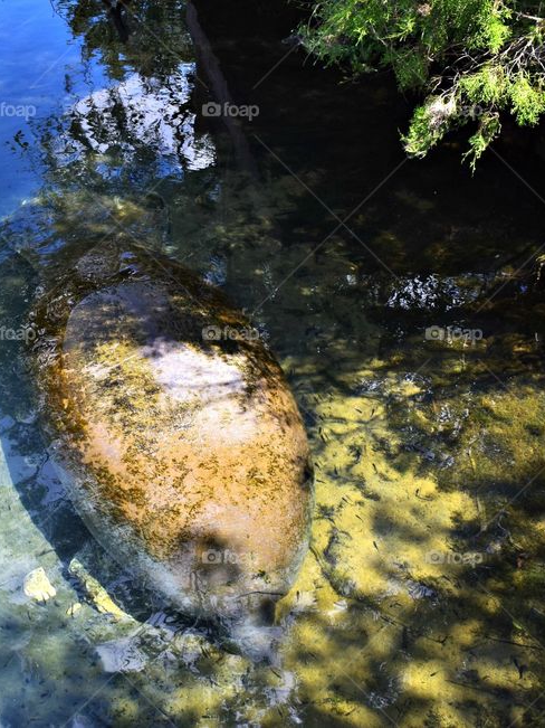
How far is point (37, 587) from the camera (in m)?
4.355
